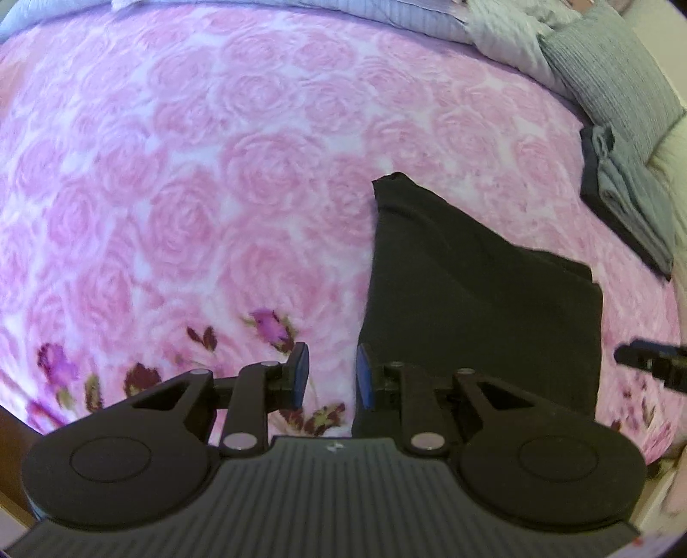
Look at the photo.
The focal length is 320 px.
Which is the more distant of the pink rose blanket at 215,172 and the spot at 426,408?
the pink rose blanket at 215,172
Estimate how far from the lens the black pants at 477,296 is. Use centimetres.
28.5 cm
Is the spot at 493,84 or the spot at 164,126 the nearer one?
the spot at 164,126
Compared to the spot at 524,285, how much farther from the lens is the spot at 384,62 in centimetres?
16.6 cm
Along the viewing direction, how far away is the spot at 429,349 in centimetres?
26.6 cm
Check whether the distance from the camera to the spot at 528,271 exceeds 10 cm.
yes
